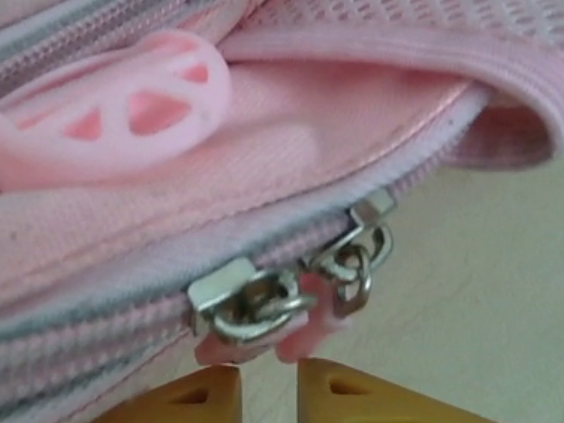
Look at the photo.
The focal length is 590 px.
The spot at pixel <276, 196> lies at roughly 0.071m from the camera.
The z-distance from the camera to the spot at pixel <448, 54> is 0.076m.
The camera is separated from the spot at pixel <165, 414> by 0.075m.
The range from the camera to the spot at pixel <419, 245> is 0.233m.
